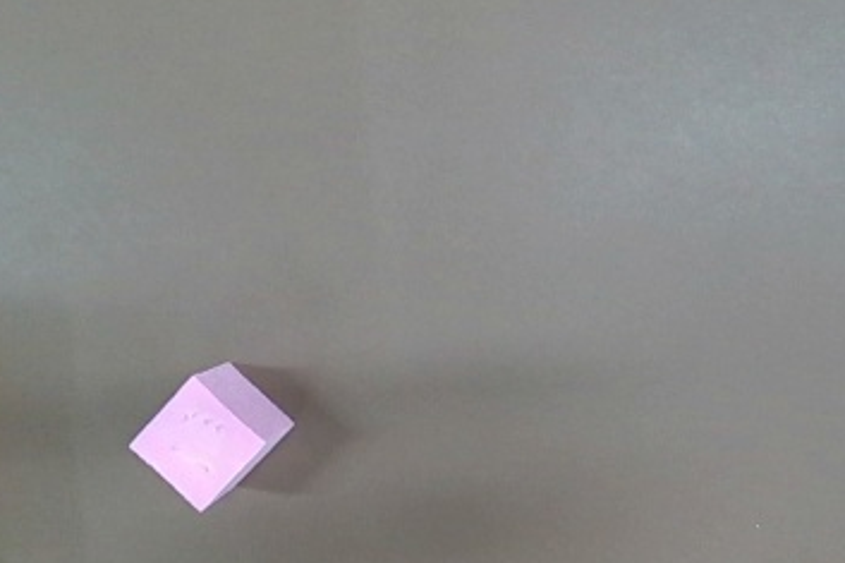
the pink cube at (219, 425) width	77 mm.
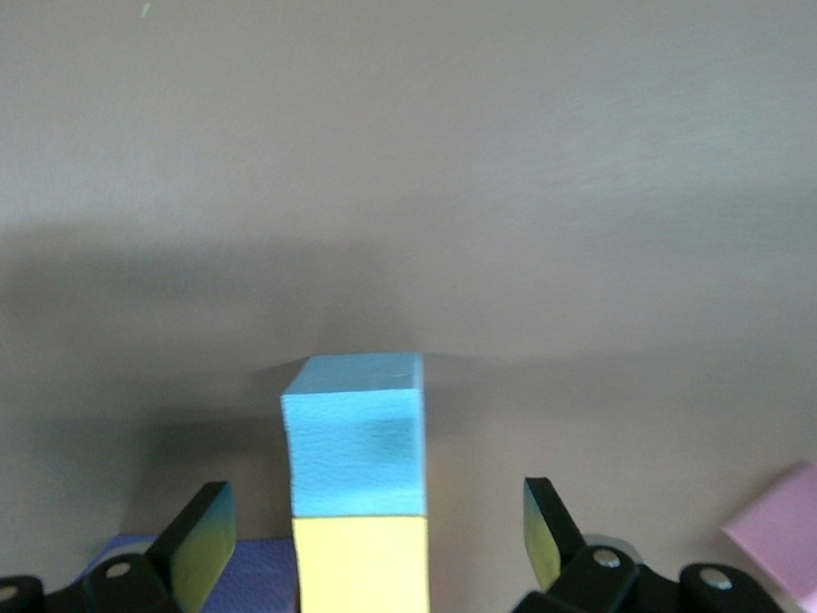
the blue block at (352, 408) width	59 mm.
